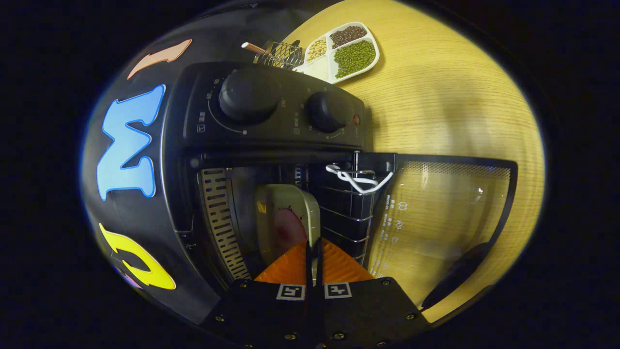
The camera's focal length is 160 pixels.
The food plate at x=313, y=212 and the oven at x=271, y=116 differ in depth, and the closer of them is the oven.
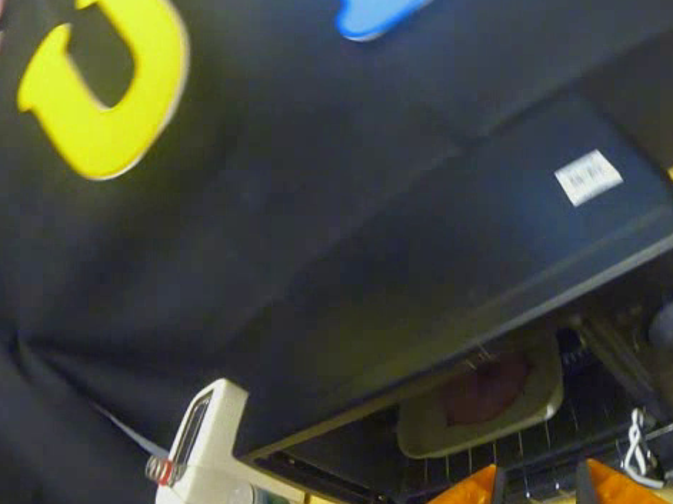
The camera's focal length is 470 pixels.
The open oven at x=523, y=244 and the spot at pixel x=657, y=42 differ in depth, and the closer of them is the open oven at x=523, y=244.
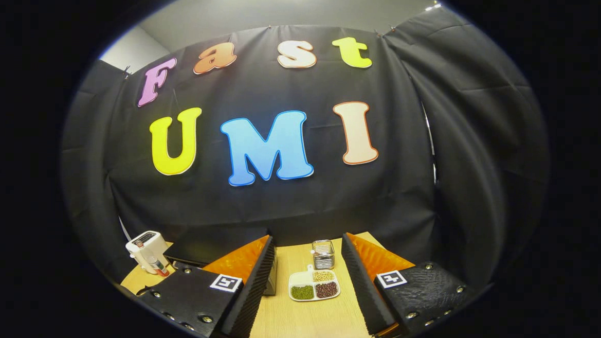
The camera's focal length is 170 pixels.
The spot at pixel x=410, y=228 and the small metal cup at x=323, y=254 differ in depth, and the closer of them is the small metal cup at x=323, y=254.
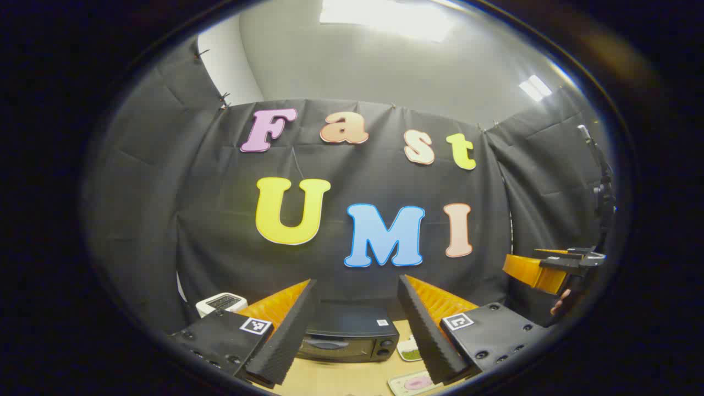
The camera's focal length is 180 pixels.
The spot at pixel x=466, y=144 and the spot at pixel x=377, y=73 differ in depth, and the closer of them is the spot at pixel x=466, y=144.
